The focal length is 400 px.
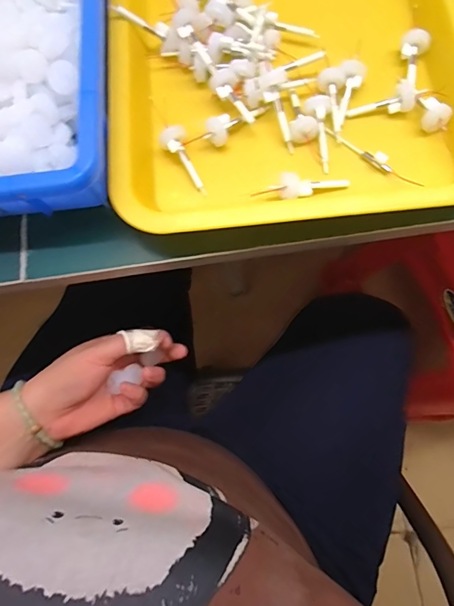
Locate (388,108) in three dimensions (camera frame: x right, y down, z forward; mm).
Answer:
(120, -145, 281)

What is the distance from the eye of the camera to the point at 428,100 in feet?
0.89

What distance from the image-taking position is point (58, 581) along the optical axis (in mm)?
222

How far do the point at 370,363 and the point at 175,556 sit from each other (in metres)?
0.30

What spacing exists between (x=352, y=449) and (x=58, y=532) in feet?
1.00

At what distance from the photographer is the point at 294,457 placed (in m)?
0.45

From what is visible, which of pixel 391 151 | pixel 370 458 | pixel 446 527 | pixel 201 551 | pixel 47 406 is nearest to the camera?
pixel 201 551

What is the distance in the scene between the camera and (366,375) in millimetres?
457

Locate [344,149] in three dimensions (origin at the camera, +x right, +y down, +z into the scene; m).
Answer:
(0.086, -0.112, 0.280)

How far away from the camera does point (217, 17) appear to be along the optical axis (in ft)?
0.91

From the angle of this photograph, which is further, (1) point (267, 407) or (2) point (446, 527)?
(2) point (446, 527)

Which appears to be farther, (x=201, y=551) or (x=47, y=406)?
(x=47, y=406)

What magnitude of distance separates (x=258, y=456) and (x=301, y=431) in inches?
2.16

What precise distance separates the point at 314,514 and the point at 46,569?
28.0cm

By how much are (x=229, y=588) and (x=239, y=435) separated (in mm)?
248

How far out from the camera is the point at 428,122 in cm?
27.0

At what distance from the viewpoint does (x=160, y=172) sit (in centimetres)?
28.7

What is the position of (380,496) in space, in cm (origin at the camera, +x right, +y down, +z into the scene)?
(16.5, 20.5, 45.2)

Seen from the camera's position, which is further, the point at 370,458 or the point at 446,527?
the point at 446,527

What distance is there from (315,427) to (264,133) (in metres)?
0.32

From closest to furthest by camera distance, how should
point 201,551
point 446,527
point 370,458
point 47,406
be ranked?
point 201,551 → point 47,406 → point 370,458 → point 446,527

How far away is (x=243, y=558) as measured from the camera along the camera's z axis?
0.806 feet

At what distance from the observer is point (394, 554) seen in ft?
2.79
